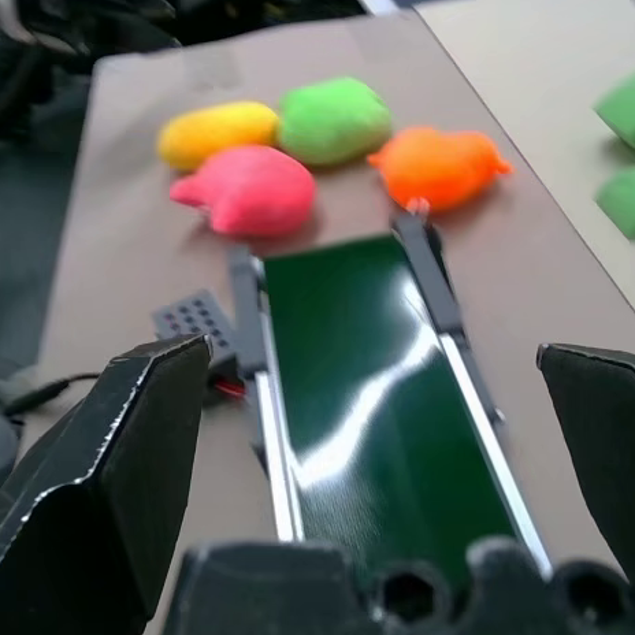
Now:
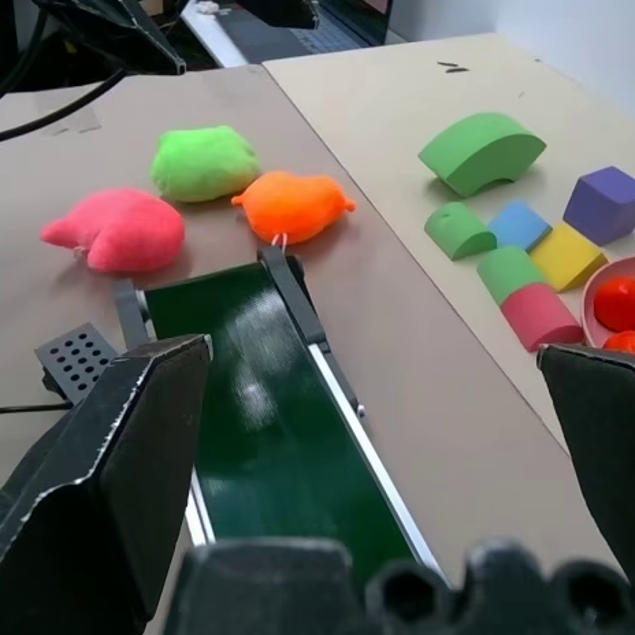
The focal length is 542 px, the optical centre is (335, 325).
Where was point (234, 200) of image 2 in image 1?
[369, 160]
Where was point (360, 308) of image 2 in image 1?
[506, 291]
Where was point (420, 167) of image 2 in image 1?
[595, 122]
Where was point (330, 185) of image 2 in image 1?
[480, 143]
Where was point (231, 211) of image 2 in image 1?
[368, 172]
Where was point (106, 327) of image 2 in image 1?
[222, 296]
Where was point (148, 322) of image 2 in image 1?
[262, 293]
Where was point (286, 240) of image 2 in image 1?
[426, 207]
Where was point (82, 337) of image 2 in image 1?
[197, 304]
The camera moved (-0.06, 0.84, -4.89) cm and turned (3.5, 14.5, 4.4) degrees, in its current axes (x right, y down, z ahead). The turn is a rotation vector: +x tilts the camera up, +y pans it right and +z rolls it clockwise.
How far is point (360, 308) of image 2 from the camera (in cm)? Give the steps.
Match in image 1: (506, 291)
Lens distortion: small
With the camera's turn undone = (506, 291) rotated by (-3.5, -14.5, -4.4) degrees = (362, 318)
Shift in y = 318 − 308 = 10 px
Pixels from centre = 318 − 325 = -7 px
Depth = (focal length × move down − pixels from centre × move ahead) ÷ shift = (542 × 0.84 − (-7) × (-4.89)) ÷ 10 = (455.28 − 34.23) ÷ 10 = 421.05 ÷ 10 = 42.1 cm
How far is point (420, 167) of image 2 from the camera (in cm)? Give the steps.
Match in image 1: (595, 122)
Lens distortion: small
With the camera's turn undone = (595, 122) rotated by (-3.5, -14.5, -4.4) degrees = (425, 161)
Shift in y = 161 − 167 = -6 px, too small to triangulate
Depth by eye ≈ 56.3 cm
